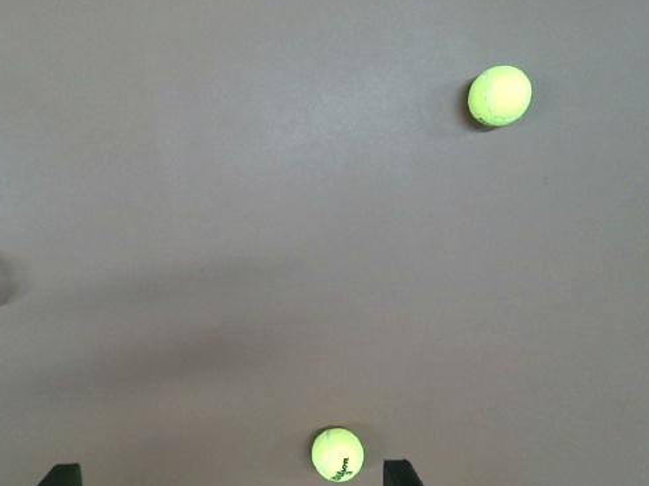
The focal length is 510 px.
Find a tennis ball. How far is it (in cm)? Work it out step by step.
Pixel: (500, 90)
Opposite edges: (499, 66), (499, 126)
Size in pixels = 126 - 66 = 60 px
Real size ≈ 6.4 cm
Distance = focal length · real size / size in pixels = 510 · 6.4 / 60 = 54.4 cm
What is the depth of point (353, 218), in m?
0.644
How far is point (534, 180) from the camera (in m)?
0.631
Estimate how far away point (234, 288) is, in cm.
66.6
